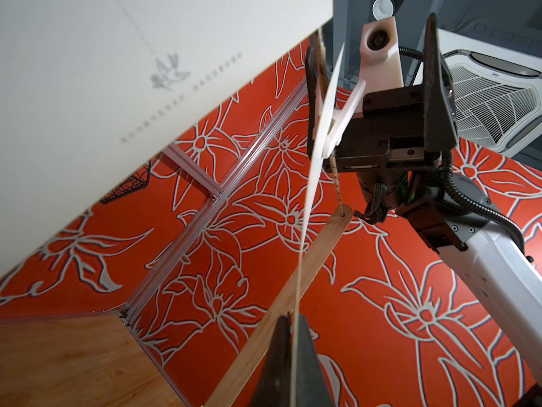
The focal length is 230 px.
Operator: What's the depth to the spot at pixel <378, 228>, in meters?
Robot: 0.605 meters.
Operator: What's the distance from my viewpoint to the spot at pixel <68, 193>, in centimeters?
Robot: 6.4 centimeters.
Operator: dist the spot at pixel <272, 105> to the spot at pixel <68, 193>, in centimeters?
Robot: 76.3 centimeters.
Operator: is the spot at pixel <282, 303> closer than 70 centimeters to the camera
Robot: Yes.
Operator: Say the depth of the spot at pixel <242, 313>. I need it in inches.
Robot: 25.0 inches.
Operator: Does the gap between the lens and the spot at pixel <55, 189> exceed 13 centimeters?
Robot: No.
